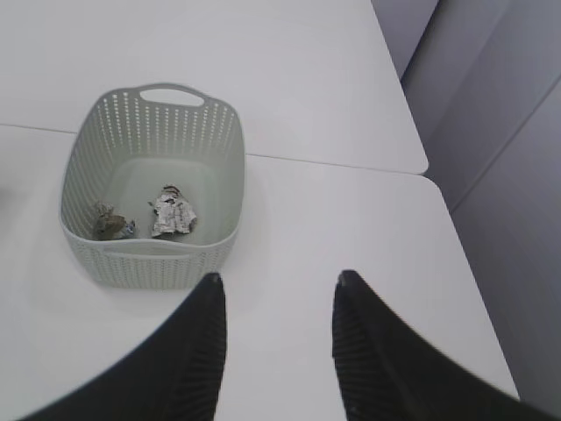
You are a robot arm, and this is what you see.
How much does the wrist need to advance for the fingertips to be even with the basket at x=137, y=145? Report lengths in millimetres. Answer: 397
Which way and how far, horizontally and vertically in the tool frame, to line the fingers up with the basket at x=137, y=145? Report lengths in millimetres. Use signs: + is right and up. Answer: (-161, -86)
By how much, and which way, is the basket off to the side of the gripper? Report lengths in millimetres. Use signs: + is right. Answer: -161
